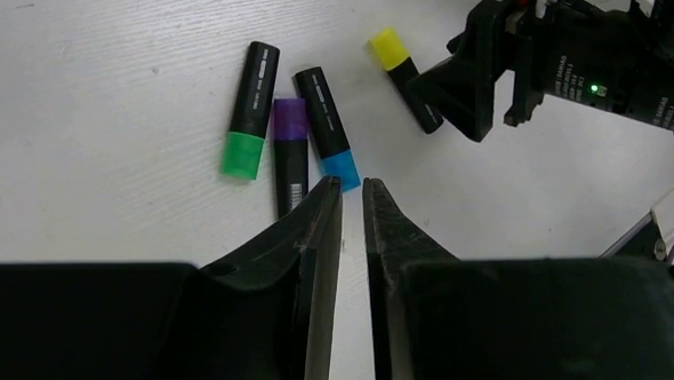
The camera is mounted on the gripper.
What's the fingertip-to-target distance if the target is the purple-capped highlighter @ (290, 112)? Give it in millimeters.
Close to 205 millimeters.
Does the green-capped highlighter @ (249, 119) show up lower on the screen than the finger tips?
No.
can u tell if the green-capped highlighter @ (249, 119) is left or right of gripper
Should be left.
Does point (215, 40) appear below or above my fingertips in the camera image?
In the camera image, point (215, 40) is above the fingertips.
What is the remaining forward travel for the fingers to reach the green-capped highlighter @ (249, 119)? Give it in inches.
Approximately 5.3 inches.
